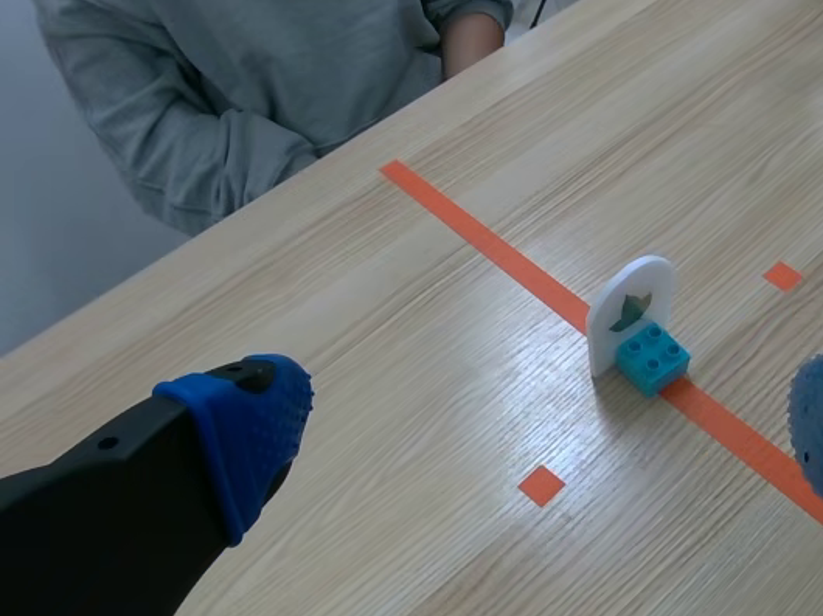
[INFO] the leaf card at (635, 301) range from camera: 0.349m
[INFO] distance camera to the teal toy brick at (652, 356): 0.367m
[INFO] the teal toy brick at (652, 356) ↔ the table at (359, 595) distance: 0.218m
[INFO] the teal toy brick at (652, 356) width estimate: 0.036m
